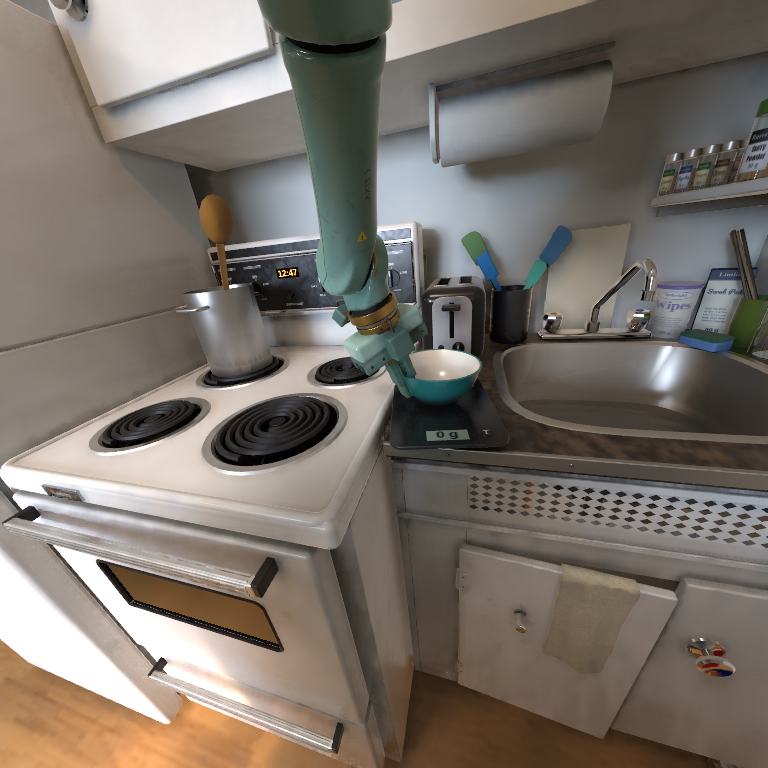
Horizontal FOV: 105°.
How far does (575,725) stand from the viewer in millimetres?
657

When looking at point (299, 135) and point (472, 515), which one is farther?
point (299, 135)

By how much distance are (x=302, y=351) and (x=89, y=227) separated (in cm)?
51.5

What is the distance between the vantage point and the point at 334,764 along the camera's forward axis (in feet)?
2.457

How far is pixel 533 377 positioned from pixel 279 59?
0.843 m

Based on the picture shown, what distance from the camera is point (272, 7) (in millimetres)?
162

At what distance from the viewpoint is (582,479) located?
16.59 inches

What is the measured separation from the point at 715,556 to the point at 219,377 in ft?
3.221

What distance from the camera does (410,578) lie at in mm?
638

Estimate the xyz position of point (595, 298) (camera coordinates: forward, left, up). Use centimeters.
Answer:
(78.1, -56.1, 22.7)

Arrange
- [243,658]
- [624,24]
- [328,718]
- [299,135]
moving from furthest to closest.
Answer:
1. [299,135]
2. [328,718]
3. [243,658]
4. [624,24]

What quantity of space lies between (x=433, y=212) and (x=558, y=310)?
43.7cm

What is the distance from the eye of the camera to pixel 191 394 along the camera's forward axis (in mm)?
677

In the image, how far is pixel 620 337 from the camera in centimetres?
74.2

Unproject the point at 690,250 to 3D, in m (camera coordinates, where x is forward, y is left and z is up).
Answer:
(0.702, -0.731, 0.318)

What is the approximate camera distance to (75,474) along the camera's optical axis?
1.443 feet

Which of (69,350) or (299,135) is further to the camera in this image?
(299,135)

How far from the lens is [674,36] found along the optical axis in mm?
474

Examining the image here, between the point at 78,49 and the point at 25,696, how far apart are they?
1756mm

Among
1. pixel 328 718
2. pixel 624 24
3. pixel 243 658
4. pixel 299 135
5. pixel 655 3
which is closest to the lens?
pixel 655 3

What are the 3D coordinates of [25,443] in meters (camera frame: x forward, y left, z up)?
(0.534, 0.650, -0.108)

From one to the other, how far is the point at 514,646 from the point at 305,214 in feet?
3.946

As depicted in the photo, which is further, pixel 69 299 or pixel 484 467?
pixel 69 299
